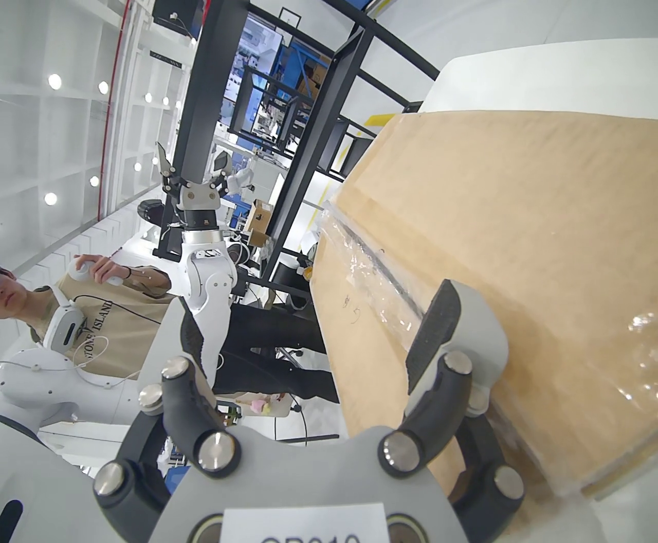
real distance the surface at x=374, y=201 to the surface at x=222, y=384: 0.912 metres
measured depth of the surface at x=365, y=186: 0.273 metres
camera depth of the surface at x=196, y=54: 0.546 metres
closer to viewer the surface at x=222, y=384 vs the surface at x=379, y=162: the surface at x=379, y=162
